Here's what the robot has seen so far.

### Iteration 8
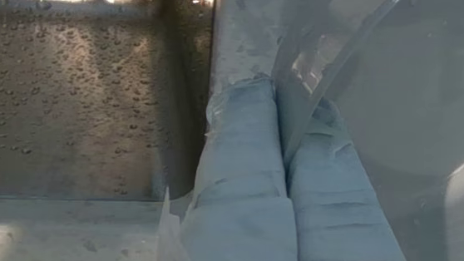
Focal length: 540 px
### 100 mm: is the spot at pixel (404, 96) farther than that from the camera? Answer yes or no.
Yes

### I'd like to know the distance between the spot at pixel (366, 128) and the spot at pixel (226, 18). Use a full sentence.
As the crow flies, the spot at pixel (366, 128) to the spot at pixel (226, 18) is 60 mm.

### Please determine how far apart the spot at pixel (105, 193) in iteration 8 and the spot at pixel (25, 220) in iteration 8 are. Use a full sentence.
As the crow flies, the spot at pixel (105, 193) in iteration 8 to the spot at pixel (25, 220) in iteration 8 is 30 mm.


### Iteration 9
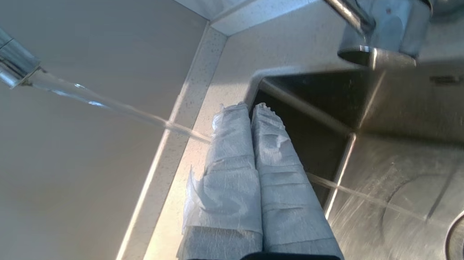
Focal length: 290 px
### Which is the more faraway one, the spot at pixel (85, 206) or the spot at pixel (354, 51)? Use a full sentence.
Out of the spot at pixel (85, 206) and the spot at pixel (354, 51), the one further from the camera is the spot at pixel (85, 206).

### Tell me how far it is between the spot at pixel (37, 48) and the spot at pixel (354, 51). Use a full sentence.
Measured point to point, the spot at pixel (37, 48) and the spot at pixel (354, 51) are 482 mm apart.

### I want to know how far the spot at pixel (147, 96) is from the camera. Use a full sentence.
The depth of the spot at pixel (147, 96) is 543 mm.

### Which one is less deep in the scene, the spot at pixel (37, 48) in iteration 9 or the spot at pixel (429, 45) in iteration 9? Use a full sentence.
Depth-wise, of the spot at pixel (37, 48) in iteration 9 and the spot at pixel (429, 45) in iteration 9, the nearer is the spot at pixel (429, 45) in iteration 9.

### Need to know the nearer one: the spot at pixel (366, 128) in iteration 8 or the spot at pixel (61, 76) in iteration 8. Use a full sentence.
Of the spot at pixel (366, 128) in iteration 8 and the spot at pixel (61, 76) in iteration 8, the camera is closer to the spot at pixel (366, 128) in iteration 8.

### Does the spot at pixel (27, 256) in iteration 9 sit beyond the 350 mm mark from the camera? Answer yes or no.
Yes

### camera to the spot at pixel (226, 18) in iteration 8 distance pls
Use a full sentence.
In camera coordinates, the spot at pixel (226, 18) in iteration 8 has a depth of 170 mm.

